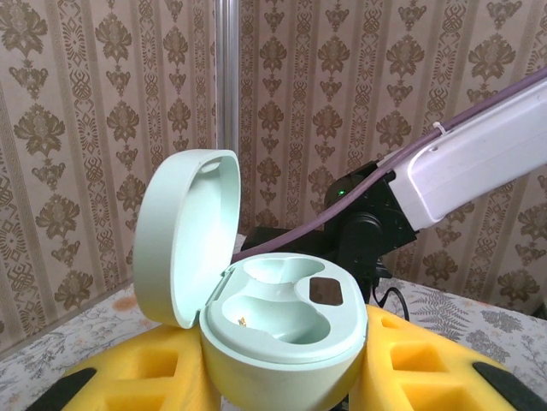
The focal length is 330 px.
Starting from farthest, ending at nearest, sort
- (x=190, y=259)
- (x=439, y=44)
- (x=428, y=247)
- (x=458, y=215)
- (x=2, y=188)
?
1. (x=428, y=247)
2. (x=458, y=215)
3. (x=439, y=44)
4. (x=2, y=188)
5. (x=190, y=259)

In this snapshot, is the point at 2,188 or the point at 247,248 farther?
the point at 2,188

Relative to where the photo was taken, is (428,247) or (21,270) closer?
(21,270)

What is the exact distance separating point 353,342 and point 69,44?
1.945 feet

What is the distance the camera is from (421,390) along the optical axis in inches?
2.40

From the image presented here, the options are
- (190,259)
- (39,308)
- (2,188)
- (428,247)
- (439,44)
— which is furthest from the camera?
(428,247)

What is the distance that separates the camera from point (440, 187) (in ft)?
0.837

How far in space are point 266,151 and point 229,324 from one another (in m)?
0.768

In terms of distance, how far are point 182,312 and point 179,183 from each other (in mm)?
30

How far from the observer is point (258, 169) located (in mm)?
850

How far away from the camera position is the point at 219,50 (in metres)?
0.768

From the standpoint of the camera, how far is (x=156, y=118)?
0.661 meters

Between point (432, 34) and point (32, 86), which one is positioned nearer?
point (32, 86)

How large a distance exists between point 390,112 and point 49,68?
585mm

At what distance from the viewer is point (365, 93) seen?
675mm

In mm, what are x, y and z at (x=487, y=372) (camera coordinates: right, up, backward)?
(40, -32, -63)

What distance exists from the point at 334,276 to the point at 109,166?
591mm

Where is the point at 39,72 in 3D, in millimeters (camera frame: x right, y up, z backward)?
(-332, 187, -462)

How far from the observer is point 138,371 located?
0.232ft

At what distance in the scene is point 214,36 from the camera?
0.757 metres

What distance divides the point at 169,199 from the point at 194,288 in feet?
0.108

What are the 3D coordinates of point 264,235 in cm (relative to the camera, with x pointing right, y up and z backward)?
(-1.1, -2.8, -31.2)

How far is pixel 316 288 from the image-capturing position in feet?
0.310
